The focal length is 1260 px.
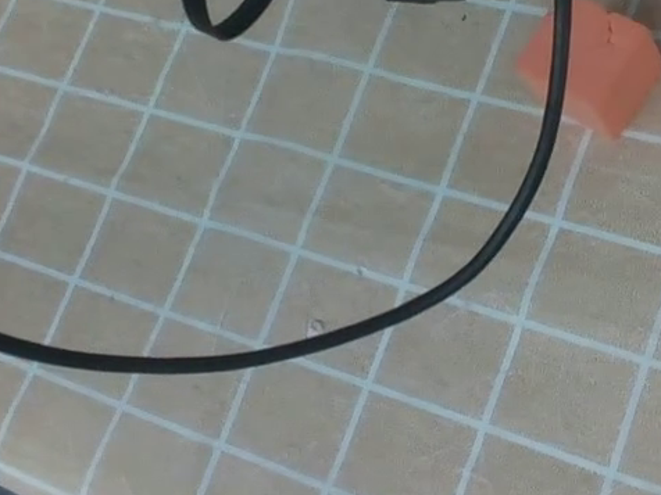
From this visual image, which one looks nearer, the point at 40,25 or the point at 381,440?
the point at 381,440

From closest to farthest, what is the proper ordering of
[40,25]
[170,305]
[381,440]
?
[381,440] → [170,305] → [40,25]

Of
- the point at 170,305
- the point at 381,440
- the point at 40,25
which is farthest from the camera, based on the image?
the point at 40,25

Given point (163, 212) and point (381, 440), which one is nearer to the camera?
point (381, 440)

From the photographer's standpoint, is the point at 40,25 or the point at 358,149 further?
the point at 40,25

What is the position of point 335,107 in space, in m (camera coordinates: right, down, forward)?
(0.002, -0.057, 0.507)

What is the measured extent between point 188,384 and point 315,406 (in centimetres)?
5.6

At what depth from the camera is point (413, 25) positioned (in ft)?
1.648

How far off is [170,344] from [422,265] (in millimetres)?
109

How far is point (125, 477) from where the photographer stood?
49.8 centimetres

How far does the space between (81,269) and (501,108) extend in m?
0.189

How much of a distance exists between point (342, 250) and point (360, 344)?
3.9 cm

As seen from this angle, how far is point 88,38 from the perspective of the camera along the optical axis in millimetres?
570

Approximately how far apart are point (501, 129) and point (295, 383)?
0.124m

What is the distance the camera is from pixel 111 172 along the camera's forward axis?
0.543m

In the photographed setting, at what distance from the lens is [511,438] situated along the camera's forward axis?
0.439 metres

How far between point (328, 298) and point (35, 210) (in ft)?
0.489

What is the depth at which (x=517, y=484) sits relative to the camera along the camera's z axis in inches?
17.07

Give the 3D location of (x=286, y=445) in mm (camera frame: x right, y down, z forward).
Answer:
(-16, 74, 473)

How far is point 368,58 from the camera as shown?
50.7 centimetres

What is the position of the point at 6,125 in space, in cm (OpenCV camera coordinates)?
(-14.5, -5.5, 57.5)

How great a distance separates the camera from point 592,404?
43.0 cm

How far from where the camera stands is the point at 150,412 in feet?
1.646
